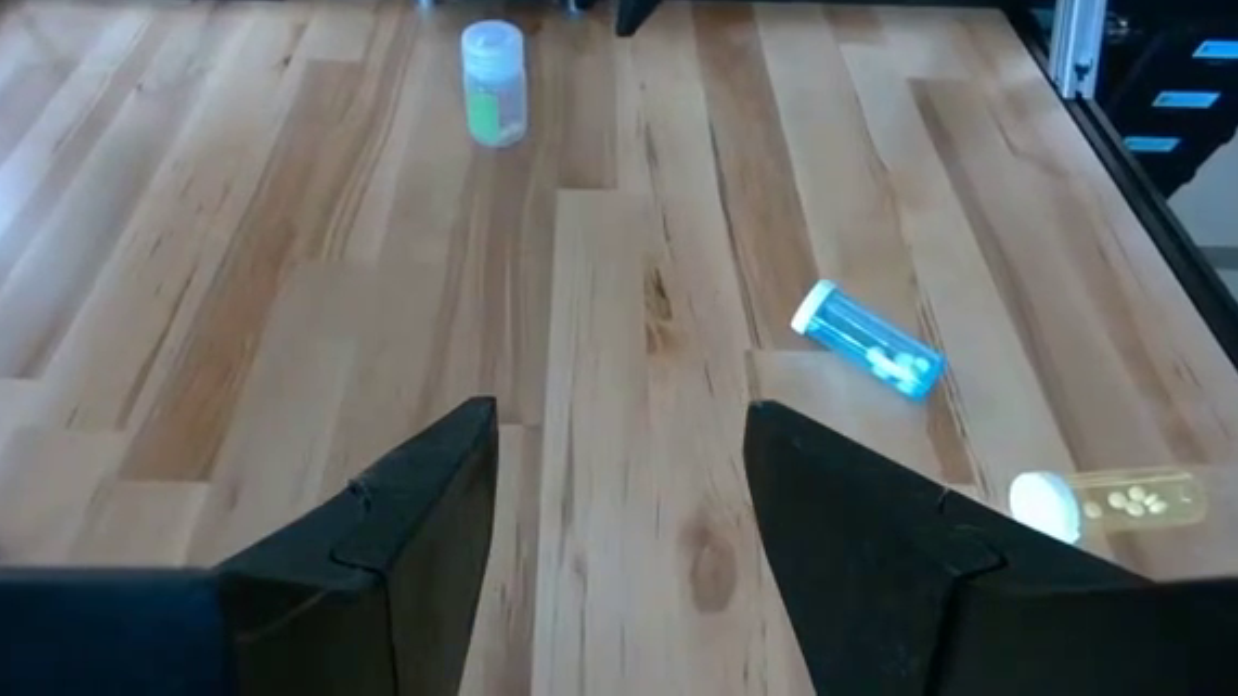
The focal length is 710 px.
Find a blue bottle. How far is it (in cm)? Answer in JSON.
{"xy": [833, 319], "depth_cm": 30.6}
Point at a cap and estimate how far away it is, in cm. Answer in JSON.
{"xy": [1046, 508], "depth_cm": 25.6}
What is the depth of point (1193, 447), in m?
0.289
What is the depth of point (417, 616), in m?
0.065
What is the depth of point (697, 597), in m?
0.251
